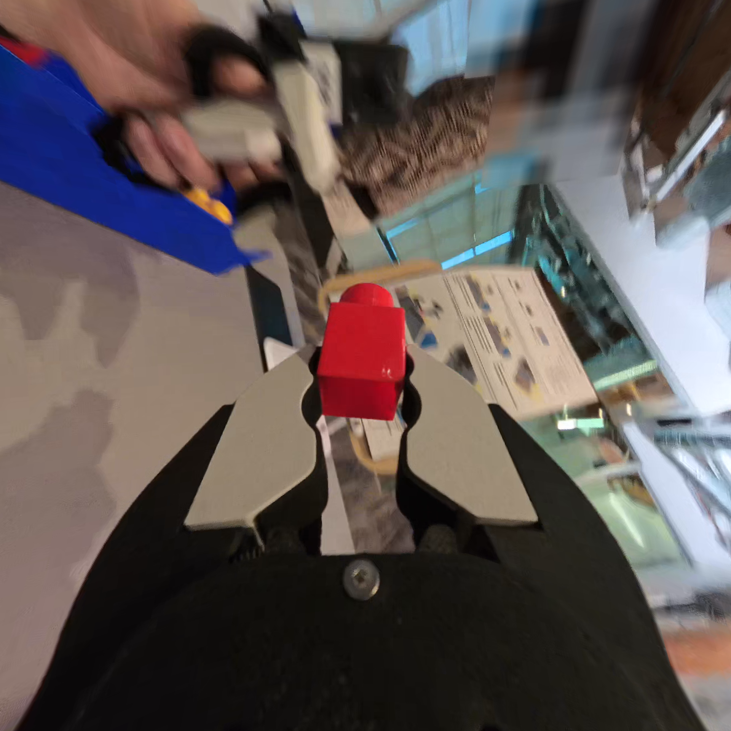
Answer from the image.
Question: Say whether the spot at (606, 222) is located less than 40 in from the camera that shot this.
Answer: no

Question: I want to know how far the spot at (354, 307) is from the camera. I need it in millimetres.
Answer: About 123 mm.

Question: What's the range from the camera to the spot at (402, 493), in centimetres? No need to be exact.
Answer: Maybe 8 cm.

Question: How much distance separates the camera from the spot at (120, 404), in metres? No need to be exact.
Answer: 0.29 m from the camera.

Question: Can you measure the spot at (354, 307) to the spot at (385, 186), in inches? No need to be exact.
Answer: 67 in

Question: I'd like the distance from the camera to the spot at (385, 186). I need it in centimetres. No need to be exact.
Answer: About 156 cm.

